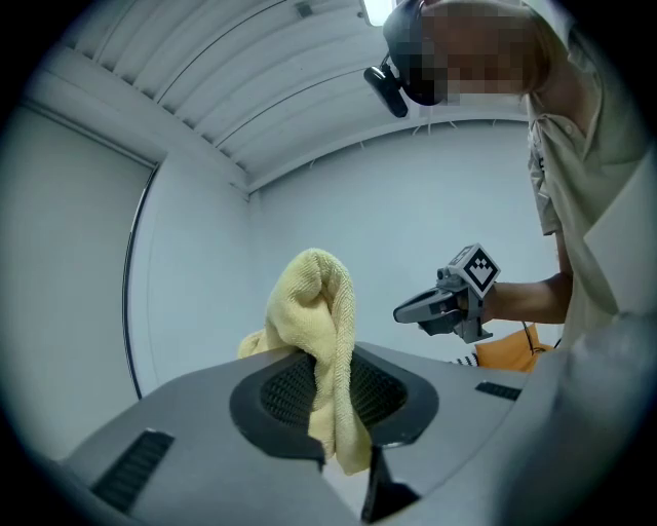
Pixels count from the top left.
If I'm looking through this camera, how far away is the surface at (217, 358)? Approximately 836 mm.
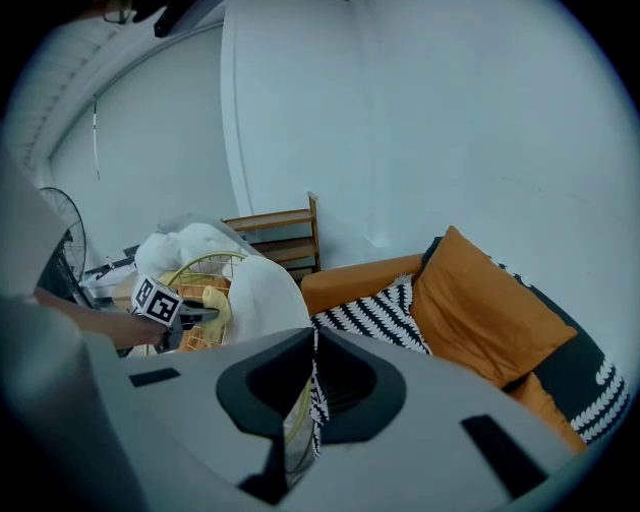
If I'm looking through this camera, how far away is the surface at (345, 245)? Approximately 1342 mm.
